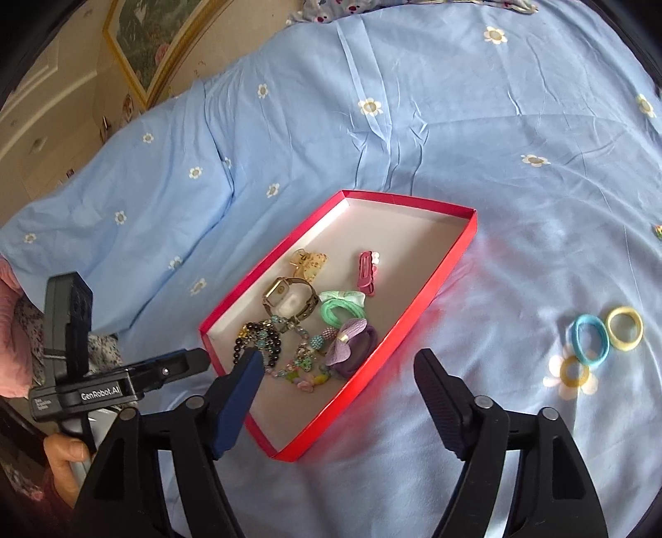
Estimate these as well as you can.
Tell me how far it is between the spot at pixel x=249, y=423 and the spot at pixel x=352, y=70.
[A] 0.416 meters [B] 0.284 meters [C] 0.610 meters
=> C
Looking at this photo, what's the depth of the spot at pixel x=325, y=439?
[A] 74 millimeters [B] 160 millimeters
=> B
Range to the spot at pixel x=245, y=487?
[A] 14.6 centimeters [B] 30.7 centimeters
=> A
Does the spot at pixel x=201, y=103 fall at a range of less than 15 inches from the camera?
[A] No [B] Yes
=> A
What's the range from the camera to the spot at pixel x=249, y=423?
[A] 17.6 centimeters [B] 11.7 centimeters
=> A
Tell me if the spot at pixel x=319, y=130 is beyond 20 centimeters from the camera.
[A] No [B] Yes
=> B
